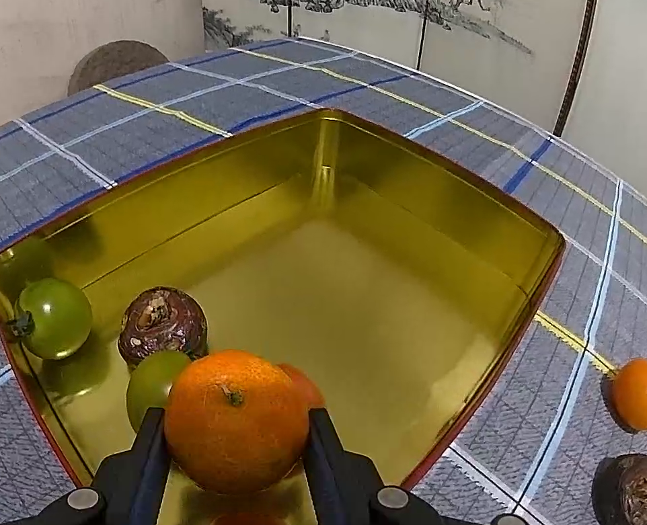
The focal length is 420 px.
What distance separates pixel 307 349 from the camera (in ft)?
0.60

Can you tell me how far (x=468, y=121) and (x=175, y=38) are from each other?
153.5 cm

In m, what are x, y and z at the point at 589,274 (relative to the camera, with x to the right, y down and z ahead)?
(0.199, 0.002, 0.260)

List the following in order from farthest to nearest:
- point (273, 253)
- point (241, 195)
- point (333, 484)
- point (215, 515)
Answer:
point (241, 195), point (273, 253), point (215, 515), point (333, 484)

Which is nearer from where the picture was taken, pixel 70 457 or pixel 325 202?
pixel 70 457

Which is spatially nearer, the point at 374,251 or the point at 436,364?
the point at 436,364

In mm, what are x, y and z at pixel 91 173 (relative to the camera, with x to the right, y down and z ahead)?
(-172, -73, 275)

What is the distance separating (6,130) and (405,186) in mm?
411

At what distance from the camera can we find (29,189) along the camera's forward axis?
0.845 feet

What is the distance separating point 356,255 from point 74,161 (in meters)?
0.24

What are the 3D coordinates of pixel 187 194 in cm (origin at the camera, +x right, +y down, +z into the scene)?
(-7.3, -3.8, 21.5)

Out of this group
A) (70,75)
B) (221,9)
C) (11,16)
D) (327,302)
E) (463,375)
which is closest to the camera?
(463,375)

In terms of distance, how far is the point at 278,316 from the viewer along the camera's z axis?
19.5 cm

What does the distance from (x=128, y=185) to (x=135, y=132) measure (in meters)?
0.18

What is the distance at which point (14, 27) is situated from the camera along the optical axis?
0.98 metres

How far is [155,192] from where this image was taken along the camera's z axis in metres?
0.20

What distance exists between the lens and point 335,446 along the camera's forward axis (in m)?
0.09

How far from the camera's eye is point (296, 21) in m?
1.24

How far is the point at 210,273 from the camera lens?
20.9cm

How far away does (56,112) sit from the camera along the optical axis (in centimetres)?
36.8

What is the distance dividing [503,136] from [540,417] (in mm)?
337

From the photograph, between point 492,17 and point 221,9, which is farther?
point 221,9

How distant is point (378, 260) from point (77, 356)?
6.49 inches
